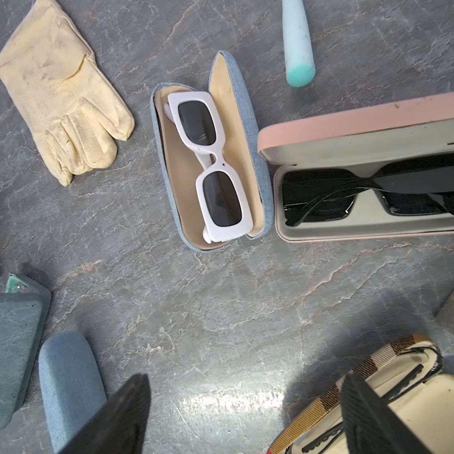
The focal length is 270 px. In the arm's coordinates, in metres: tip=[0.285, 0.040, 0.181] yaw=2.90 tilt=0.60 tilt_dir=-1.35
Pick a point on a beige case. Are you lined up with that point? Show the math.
Beige case: at (447, 413)
Going straight down, the gripper lands at: (295, 306)
Gap right in the picture ≈ 0.117 m
Gap up in the picture ≈ -0.069 m
Picture right, in the arm's axes = (cos(yaw), sin(yaw)) = (cos(2.90), sin(2.90)) = (-0.971, 0.239)
Picture up, in the arm's axes = (-sin(yaw), cos(yaw)) = (-0.239, -0.971)
Move = gap right × picture right + gap up × picture up = 0.117 × (-0.971, 0.239) + (-0.069) × (-0.239, -0.971) = (-0.097, 0.095) m
Target = tip + move = (0.285, 0.040) + (-0.097, 0.095) = (0.188, 0.135) m
Distance to move = √((-0.097)² + 0.095²) = 0.136 m
Lined up (within 0.02 m)? 0.136 ≥ 0.02, so no
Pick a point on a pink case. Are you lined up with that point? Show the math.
Pink case: at (395, 129)
Going straight down, the gripper lands at: (295, 306)
Gap right in the picture ≈ 0.071 m
Gap up in the picture ≈ 0.117 m
Picture right, in the arm's axes = (cos(yaw), sin(yaw)) = (cos(2.90), sin(2.90)) = (-0.971, 0.239)
Picture up, in the arm's axes = (-sin(yaw), cos(yaw)) = (-0.239, -0.971)
Move = gap right × picture right + gap up × picture up = 0.071 × (-0.971, 0.239) + 0.117 × (-0.239, -0.971) = (-0.097, -0.097) m
Target = tip + move = (0.285, 0.040) + (-0.097, -0.097) = (0.188, -0.057) m
Distance to move = √((-0.097)² + (-0.097)²) = 0.137 m
Lined up (within 0.02 m)? 0.137 ≥ 0.02, so no
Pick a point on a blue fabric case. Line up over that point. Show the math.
Blue fabric case: at (238, 85)
Going straight down, the gripper lands at: (295, 306)
Gap right in the picture ≈ -0.040 m
Gap up in the picture ≈ 0.179 m
Picture right, in the arm's axes = (cos(yaw), sin(yaw)) = (cos(2.90), sin(2.90)) = (-0.971, 0.239)
Picture up, in the arm's axes = (-sin(yaw), cos(yaw)) = (-0.239, -0.971)
Move = gap right × picture right + gap up × picture up = -0.040 × (-0.971, 0.239) + 0.179 × (-0.239, -0.971) = (-0.004, -0.183) m
Target = tip + move = (0.285, 0.040) + (-0.004, -0.183) = (0.281, -0.143) m
Distance to move = √((-0.004)² + (-0.183)²) = 0.183 m
Lined up before moving (within 0.02 m)? 0.183 ≥ 0.02, so no
